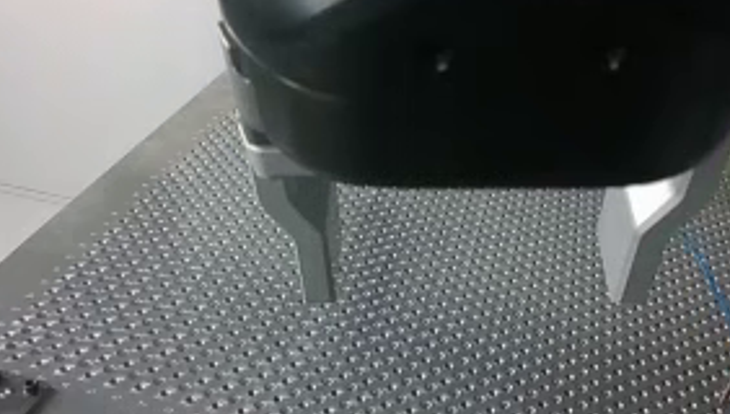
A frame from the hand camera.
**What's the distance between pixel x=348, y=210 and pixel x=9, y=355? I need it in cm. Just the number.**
35.4

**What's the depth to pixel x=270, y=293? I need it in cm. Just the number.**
70.2

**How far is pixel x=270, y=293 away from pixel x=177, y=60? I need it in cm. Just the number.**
117.0

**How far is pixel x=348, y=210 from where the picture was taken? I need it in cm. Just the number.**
83.5

